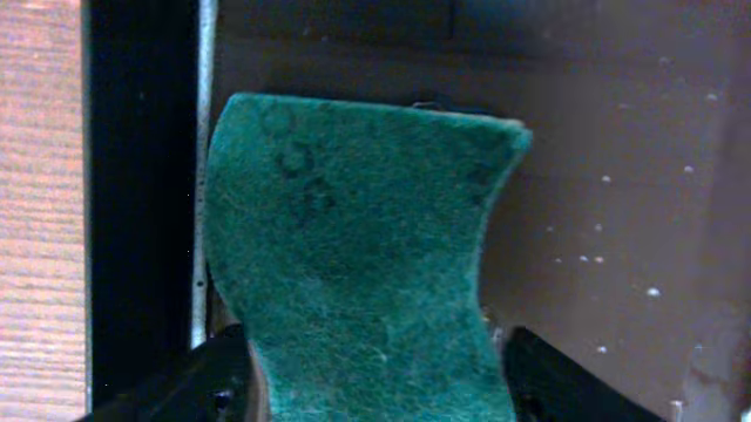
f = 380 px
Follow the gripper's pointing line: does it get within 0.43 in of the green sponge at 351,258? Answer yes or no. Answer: no
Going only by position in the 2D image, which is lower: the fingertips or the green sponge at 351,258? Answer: the fingertips
